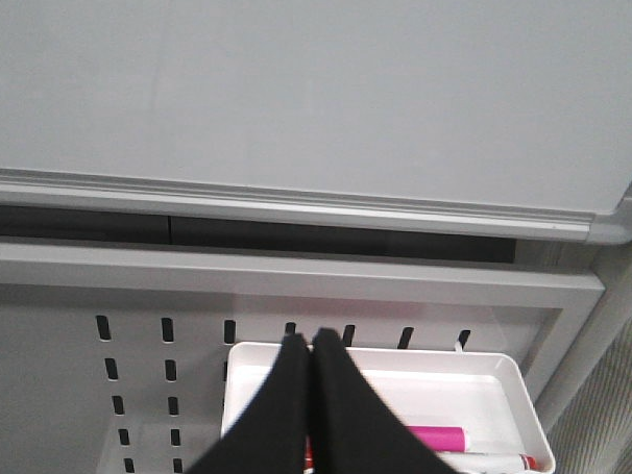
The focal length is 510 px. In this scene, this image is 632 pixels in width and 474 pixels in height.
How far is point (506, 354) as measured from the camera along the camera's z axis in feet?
1.187

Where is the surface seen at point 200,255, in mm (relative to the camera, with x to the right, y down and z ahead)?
(-66, 11, 293)

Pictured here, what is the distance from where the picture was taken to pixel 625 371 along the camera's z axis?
345mm

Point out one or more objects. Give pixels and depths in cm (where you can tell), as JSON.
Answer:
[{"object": "white tray", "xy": [372, 352], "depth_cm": 34.8}, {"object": "pink marker", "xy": [435, 439]}]

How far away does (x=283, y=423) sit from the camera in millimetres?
77

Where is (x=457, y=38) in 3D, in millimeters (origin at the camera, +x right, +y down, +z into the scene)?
(60, -85, 218)

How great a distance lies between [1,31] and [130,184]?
0.272ft

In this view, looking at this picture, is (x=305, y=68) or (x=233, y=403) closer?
(x=305, y=68)

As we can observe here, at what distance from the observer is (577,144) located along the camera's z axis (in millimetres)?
253

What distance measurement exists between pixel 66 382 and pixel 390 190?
26.0cm

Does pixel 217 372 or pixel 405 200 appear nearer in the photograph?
pixel 405 200

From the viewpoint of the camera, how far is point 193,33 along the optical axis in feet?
0.694

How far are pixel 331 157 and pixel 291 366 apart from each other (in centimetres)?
16.9

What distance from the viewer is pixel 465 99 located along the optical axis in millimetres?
236

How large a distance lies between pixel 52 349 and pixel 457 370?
0.887 ft

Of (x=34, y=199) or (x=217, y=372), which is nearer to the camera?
(x=34, y=199)

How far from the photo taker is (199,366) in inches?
13.92

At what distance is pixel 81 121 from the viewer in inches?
9.16
